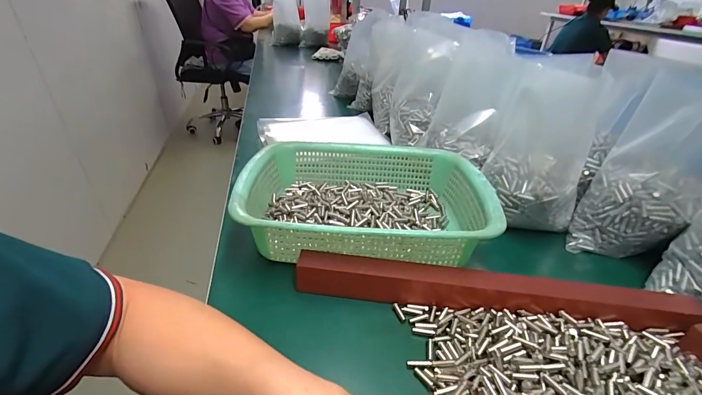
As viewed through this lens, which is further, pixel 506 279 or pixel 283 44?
pixel 283 44

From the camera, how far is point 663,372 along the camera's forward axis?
0.276 metres

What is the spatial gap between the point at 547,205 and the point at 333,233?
0.286 meters

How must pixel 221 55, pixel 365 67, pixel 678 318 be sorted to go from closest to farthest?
pixel 678 318 < pixel 365 67 < pixel 221 55

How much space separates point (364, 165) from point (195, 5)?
2274 mm

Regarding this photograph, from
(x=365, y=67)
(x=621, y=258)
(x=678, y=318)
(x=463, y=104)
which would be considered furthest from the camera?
(x=365, y=67)

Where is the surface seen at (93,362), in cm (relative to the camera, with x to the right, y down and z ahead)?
(-19.6, 12.6, 26.0)

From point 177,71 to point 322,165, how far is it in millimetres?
2194

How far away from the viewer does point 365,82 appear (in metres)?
0.856

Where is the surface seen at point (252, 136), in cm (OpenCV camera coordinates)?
(-20.9, -12.9, 72.5)

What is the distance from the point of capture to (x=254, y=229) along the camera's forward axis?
1.162 feet

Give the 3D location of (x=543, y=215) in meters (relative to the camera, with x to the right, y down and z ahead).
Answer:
(0.253, 0.024, 0.449)

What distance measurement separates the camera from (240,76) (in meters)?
2.367

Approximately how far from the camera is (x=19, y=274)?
0.199 m

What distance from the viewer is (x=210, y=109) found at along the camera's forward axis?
8.596 feet

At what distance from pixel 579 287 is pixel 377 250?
0.207 metres

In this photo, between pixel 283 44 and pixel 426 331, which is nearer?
pixel 426 331

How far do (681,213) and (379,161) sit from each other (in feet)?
1.211

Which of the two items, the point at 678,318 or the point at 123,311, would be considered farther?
the point at 678,318

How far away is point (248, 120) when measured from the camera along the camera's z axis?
2.593 feet

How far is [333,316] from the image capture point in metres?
0.355

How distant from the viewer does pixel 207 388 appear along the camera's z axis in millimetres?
241

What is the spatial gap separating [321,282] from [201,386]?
0.474 feet
